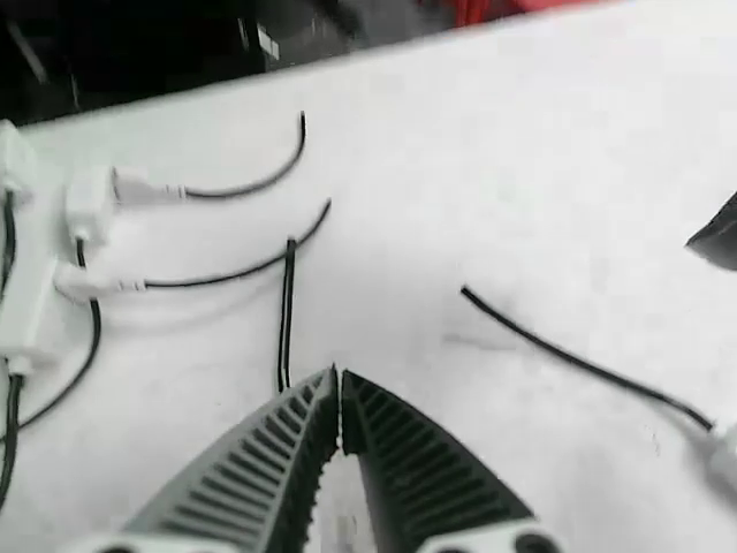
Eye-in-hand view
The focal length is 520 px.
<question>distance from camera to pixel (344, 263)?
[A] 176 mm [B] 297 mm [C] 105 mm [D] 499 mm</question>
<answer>B</answer>
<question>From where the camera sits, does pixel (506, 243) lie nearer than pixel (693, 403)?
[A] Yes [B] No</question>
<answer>B</answer>
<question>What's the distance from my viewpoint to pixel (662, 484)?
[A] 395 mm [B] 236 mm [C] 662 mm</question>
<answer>B</answer>
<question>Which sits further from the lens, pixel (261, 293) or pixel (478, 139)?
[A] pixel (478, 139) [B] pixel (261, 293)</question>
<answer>A</answer>
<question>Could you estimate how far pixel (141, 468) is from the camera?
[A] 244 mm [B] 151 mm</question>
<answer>A</answer>
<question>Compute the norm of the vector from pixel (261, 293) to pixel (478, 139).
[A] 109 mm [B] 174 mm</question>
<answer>B</answer>
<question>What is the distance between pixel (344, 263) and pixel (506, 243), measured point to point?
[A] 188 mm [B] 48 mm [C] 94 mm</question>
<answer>C</answer>
